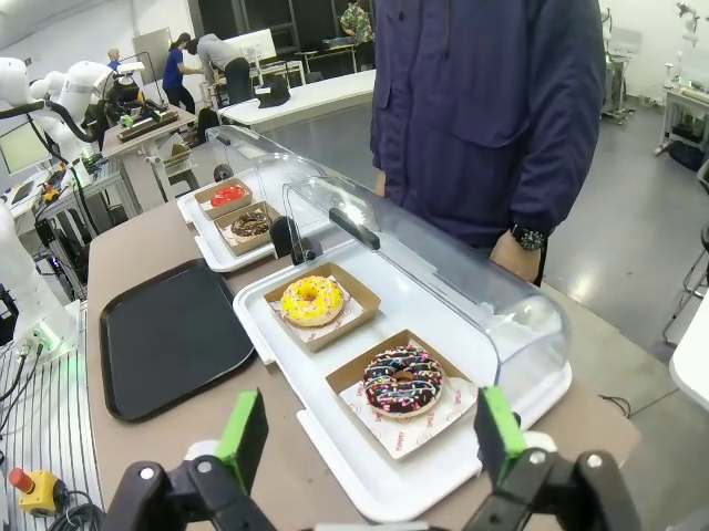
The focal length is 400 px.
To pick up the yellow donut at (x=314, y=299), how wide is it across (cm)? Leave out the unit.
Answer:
9.6
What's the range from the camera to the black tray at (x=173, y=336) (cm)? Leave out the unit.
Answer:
61.7
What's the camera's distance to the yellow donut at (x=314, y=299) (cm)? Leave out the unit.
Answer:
60.3
